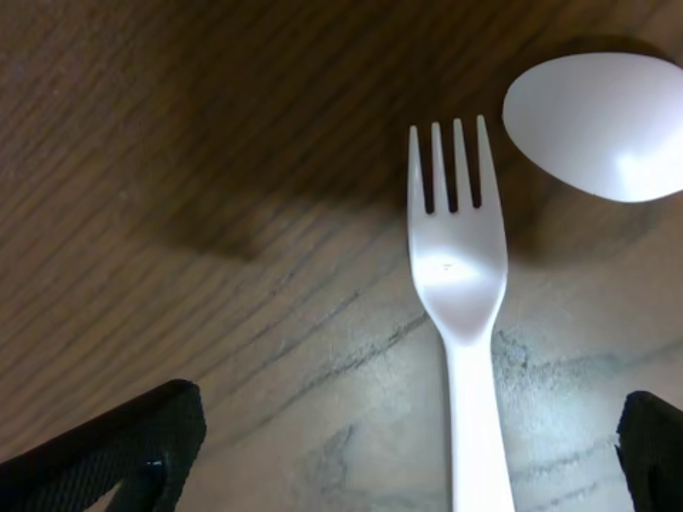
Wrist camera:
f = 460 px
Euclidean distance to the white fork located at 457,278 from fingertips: 4.3 cm.
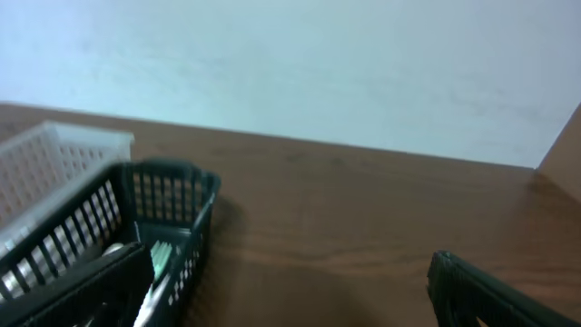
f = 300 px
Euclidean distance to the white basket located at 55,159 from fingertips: 41.6 cm.
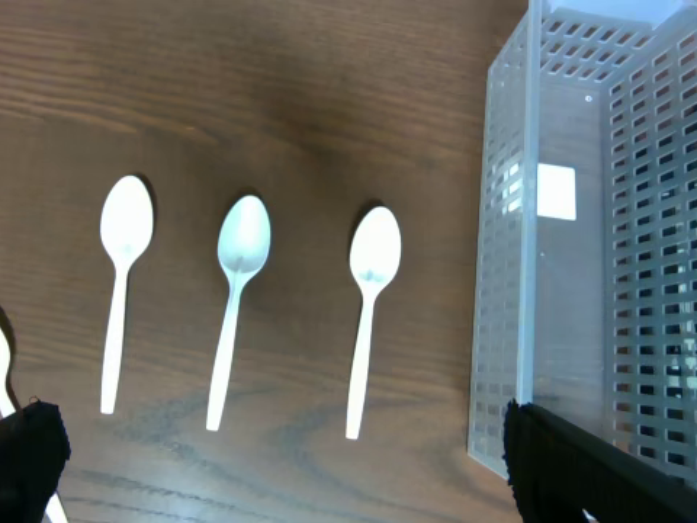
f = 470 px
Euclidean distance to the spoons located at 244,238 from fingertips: 25.4 cm.
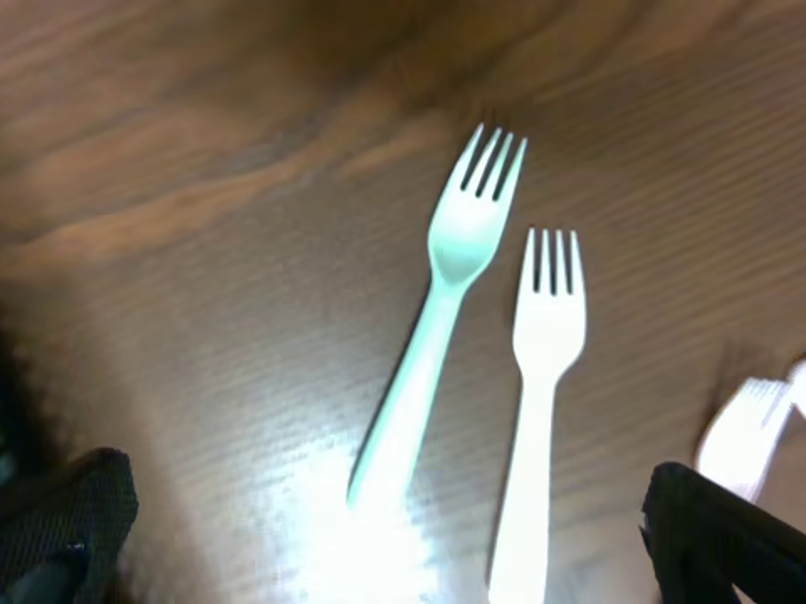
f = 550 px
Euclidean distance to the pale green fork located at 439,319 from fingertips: 11.4 cm.
